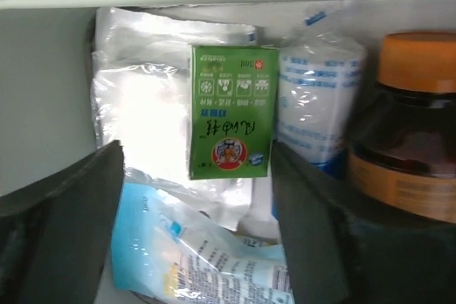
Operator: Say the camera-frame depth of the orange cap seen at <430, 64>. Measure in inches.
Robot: 4.1 in
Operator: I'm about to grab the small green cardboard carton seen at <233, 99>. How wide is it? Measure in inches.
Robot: 1.3 in
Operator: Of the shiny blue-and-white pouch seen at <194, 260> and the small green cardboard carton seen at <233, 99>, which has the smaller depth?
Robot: The small green cardboard carton
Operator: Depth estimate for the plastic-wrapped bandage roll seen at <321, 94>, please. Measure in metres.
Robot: 0.126 m
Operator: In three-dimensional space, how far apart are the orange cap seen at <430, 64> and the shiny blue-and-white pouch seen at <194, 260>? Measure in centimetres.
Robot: 14.6 cm
